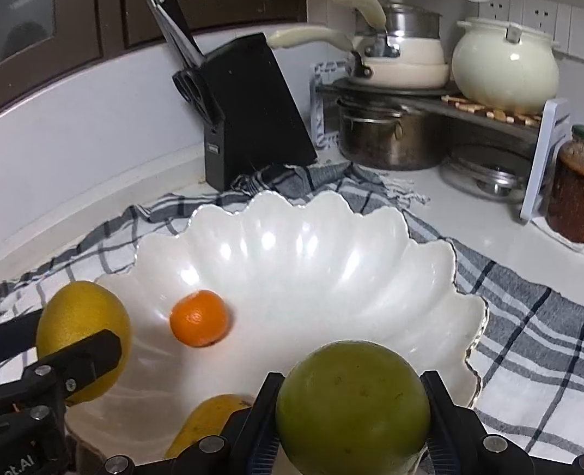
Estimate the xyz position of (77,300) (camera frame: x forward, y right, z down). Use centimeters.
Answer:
(13.7, -10.5, 2.5)

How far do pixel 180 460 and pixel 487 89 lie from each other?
47.6cm

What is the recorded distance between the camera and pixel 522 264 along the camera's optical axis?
0.996ft

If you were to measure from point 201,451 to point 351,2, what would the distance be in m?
0.429

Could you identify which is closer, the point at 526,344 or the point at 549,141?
the point at 526,344

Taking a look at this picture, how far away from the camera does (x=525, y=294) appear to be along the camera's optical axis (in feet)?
0.769

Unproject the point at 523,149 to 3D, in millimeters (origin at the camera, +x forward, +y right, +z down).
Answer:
(466, 384, -169)

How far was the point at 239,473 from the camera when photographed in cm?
6.3

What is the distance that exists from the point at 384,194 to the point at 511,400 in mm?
312

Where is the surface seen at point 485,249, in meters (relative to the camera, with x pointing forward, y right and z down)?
(0.332, 0.214, 0.008)

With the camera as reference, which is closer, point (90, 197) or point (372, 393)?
point (372, 393)

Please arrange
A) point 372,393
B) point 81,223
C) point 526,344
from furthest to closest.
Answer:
point 81,223 > point 526,344 > point 372,393

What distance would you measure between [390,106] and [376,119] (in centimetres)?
3.0

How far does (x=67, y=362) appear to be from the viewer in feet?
0.345

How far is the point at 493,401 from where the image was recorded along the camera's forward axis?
18.1 centimetres

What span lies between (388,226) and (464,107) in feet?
0.775

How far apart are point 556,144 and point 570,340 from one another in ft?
0.797

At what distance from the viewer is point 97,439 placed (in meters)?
0.144

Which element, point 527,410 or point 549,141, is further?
point 549,141

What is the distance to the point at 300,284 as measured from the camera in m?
0.299

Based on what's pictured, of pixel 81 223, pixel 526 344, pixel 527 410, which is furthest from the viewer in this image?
pixel 81 223

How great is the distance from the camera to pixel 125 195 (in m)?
0.502

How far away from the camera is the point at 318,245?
11.95 inches
